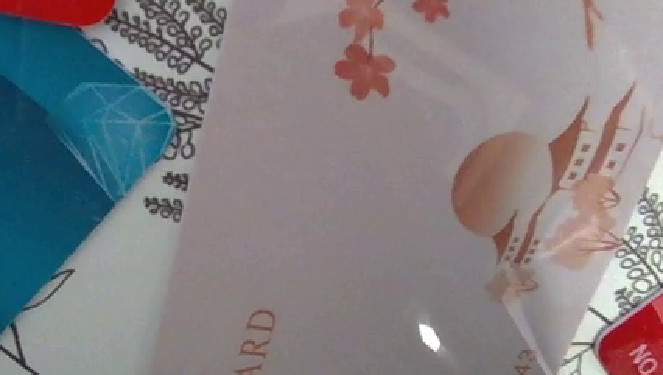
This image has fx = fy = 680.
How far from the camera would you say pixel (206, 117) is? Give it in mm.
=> Pixel (206, 117) sits about 68 millimeters away.
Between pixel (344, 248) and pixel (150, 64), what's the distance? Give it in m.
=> About 0.030 meters apart.
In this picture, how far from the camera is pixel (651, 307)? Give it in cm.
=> Close to 9.3 centimeters.
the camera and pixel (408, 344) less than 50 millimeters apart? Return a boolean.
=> False
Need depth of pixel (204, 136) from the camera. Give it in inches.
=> Roughly 2.7 inches.
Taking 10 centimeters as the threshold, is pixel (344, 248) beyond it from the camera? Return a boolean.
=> False
